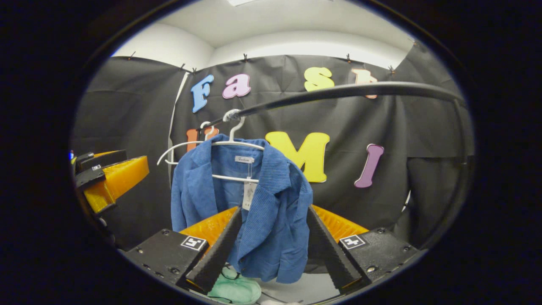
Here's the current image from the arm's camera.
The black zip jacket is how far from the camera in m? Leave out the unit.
can't see any black zip jacket
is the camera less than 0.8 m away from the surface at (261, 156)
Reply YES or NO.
YES
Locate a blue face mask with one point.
not in frame
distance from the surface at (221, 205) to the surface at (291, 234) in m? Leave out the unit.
0.217
